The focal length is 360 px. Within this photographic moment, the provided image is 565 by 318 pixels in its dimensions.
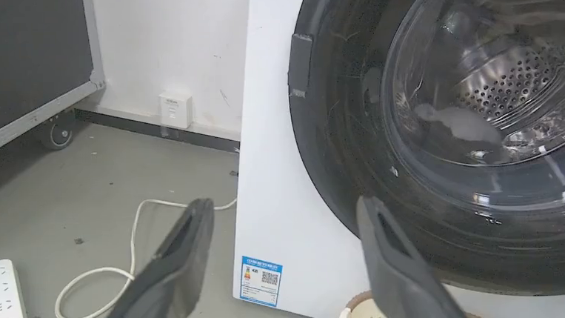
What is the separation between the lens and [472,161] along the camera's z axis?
0.455m

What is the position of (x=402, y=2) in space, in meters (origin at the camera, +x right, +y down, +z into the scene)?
(0.119, -0.155, 0.369)

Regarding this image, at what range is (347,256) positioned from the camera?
54.0cm

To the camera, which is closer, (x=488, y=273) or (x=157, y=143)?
(x=488, y=273)

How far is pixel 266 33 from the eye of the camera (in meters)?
0.407

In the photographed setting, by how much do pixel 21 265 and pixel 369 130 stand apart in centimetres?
73.1

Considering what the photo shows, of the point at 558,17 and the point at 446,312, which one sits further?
the point at 558,17

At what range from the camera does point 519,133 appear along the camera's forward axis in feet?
1.415

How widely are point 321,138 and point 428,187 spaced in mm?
154

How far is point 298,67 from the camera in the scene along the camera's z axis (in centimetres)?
38.3

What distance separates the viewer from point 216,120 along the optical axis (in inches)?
45.05

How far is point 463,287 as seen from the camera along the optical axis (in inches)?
18.40

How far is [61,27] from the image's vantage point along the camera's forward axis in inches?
37.59

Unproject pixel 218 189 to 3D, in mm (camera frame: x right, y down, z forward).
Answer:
(-176, 85, 986)

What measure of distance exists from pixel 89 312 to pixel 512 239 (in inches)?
26.92

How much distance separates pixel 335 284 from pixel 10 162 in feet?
3.218

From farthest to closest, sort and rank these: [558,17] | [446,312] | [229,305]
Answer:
[229,305] > [558,17] > [446,312]

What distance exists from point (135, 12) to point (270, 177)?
789mm

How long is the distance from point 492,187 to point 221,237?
56.9 cm

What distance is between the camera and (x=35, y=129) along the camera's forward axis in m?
1.041

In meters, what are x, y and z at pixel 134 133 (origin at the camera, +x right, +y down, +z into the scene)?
(-0.492, -0.083, 1.220)

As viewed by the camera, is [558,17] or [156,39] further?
[156,39]

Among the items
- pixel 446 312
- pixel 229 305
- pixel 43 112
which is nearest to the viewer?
pixel 446 312
